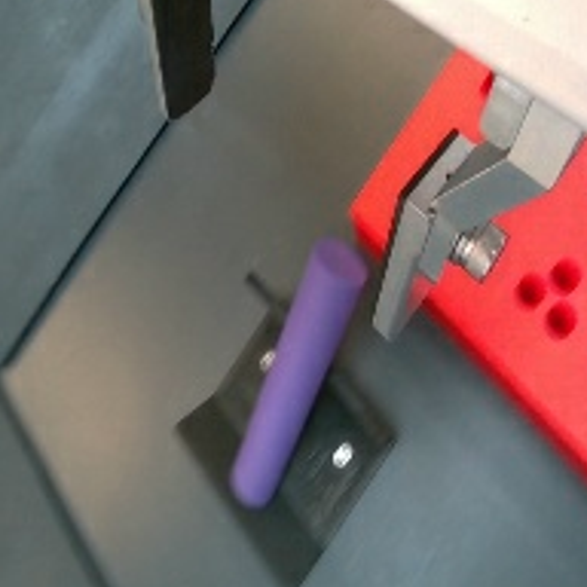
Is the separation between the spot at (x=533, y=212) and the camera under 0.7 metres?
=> Yes.
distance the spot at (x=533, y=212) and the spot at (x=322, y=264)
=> Roughly 0.142 metres.
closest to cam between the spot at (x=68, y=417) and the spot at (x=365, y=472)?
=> The spot at (x=365, y=472).
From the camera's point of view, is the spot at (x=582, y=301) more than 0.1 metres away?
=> Yes.
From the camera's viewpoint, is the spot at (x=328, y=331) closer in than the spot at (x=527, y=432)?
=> Yes.
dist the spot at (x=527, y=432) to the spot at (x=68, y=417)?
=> Roughly 0.364 metres.
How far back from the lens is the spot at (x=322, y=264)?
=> Roughly 0.259 metres.
